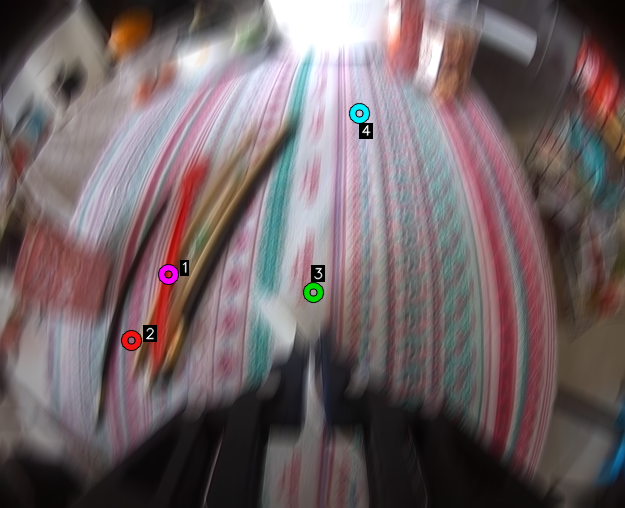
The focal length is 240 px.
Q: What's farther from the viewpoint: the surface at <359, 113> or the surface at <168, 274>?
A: The surface at <359, 113> lies farther out.
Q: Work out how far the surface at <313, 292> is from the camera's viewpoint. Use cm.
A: 14.6 centimeters or so.
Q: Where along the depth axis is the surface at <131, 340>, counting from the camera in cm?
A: Roughly 15.3 centimeters from the viewpoint.
